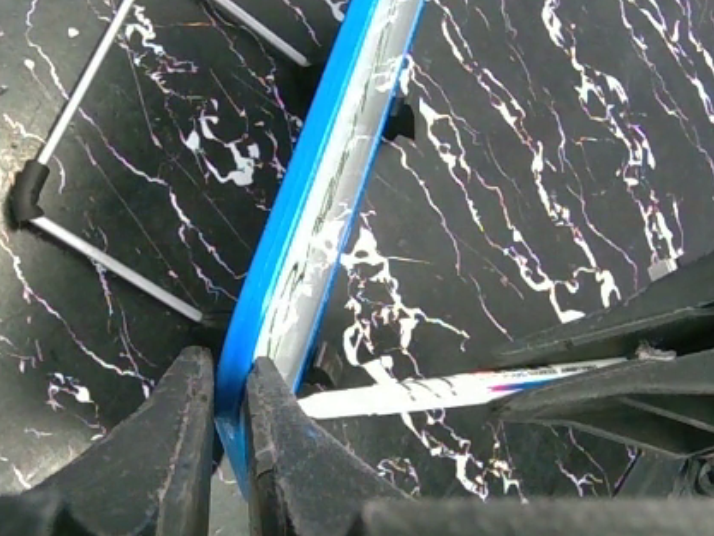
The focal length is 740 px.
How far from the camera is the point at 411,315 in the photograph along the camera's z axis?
1.383 feet

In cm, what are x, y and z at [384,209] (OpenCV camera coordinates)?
(1.4, -3.2, 41.9)

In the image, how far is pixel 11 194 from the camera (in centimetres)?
29.2

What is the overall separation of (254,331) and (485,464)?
1.111ft

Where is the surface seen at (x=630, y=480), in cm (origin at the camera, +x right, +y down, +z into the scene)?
(18.0, 14.2, 52.6)

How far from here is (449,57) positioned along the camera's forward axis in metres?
0.471

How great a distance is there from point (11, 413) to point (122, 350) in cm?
5.4

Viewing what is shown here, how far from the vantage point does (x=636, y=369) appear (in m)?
0.242

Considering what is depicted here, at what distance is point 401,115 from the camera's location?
0.416 meters

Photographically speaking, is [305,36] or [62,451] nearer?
[62,451]

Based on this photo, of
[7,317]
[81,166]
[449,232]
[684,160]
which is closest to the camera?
[7,317]

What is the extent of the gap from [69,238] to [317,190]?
0.187 m

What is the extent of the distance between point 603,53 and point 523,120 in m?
0.115

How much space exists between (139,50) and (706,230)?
47.5cm

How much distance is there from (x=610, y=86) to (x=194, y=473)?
54.9 cm

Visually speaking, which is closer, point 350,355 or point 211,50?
point 211,50

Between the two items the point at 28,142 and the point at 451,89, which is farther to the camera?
the point at 451,89

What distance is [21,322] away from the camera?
28.7cm

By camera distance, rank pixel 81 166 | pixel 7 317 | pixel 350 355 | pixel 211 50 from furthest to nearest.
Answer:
1. pixel 350 355
2. pixel 211 50
3. pixel 81 166
4. pixel 7 317

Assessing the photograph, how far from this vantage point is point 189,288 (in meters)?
0.338

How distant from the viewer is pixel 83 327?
304 millimetres

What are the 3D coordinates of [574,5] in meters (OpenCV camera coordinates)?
(0.152, -0.187, 0.559)

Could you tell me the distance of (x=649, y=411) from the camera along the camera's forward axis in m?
0.270
